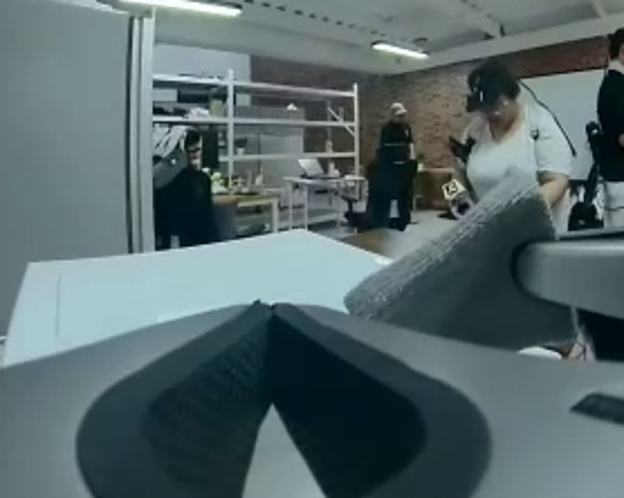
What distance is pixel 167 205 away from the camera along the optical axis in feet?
6.878

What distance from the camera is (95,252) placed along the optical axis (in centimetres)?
85.0

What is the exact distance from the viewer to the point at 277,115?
4.941m

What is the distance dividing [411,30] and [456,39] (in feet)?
3.087

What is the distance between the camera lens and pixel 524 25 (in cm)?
461.4

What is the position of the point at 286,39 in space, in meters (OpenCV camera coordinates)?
(-0.362, -3.299, 4.646)

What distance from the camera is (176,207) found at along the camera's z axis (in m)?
2.095

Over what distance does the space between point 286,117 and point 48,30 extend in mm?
4706

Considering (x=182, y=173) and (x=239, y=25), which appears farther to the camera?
(x=239, y=25)

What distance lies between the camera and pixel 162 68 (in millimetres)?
4194

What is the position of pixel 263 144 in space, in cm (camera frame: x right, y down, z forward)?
(-74.0, -159.0, 502.6)

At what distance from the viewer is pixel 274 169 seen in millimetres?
5181

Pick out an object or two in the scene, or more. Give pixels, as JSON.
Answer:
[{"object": "microwave", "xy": [182, 292]}]

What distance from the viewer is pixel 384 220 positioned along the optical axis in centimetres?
387.4

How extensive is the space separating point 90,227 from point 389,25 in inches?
226.28

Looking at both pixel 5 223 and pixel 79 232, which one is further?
pixel 79 232

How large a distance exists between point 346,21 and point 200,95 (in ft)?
8.876
